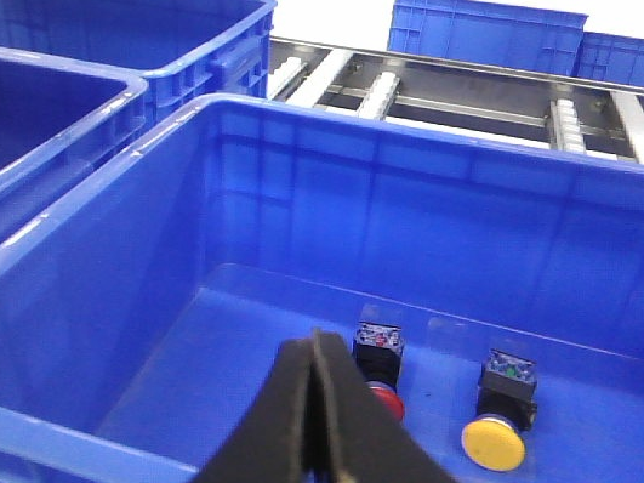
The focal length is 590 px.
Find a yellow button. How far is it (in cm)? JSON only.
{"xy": [491, 443], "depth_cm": 36.8}
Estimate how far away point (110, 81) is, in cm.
46.2
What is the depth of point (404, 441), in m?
0.08
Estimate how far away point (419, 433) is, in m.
0.40
